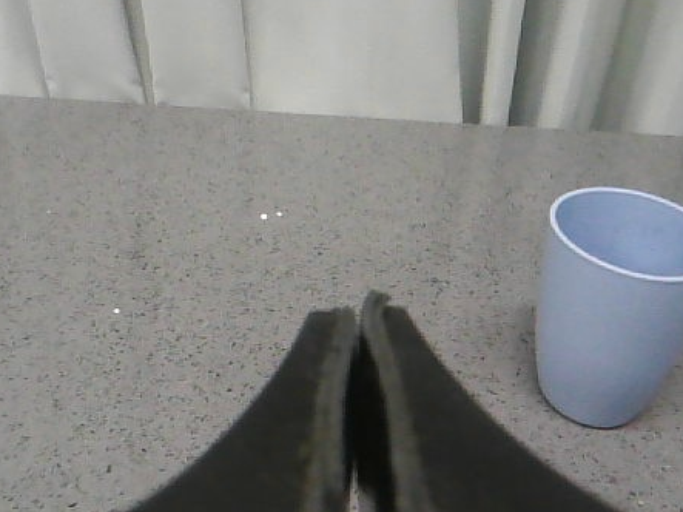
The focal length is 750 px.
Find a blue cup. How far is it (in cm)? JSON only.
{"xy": [609, 341], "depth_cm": 34.9}
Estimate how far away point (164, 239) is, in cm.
50.9
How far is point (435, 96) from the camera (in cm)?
69.4
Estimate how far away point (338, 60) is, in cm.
67.8
